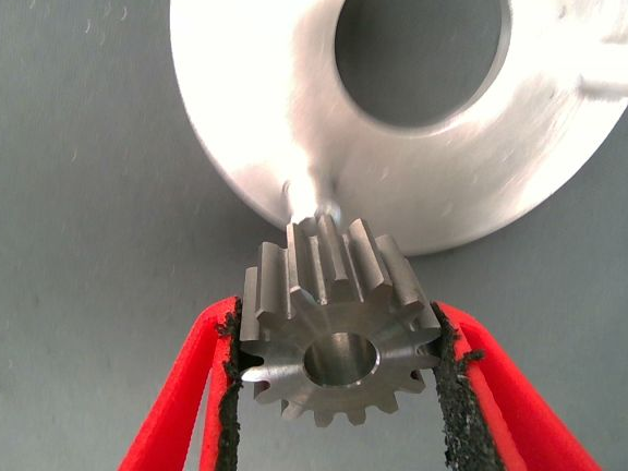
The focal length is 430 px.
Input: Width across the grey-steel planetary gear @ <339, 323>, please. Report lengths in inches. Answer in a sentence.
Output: The breadth of the grey-steel planetary gear @ <339, 323> is about 1.5 inches.
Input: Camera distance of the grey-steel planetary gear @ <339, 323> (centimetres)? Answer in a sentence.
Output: Seen from the camera, the grey-steel planetary gear @ <339, 323> lies at a depth of 8.1 centimetres.
